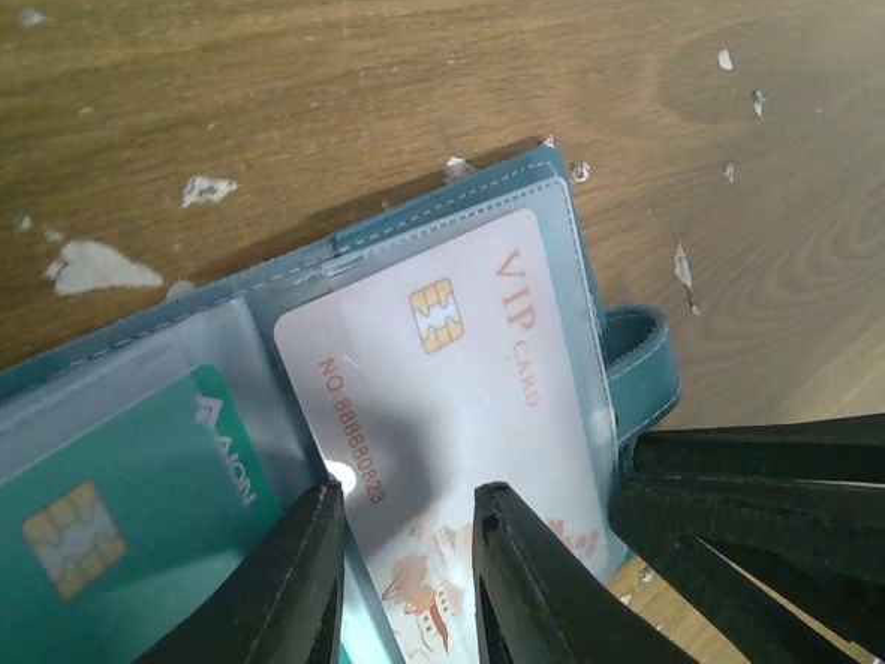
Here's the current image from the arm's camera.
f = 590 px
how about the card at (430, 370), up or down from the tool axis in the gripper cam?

Up

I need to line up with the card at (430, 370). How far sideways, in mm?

4 millimetres to the right

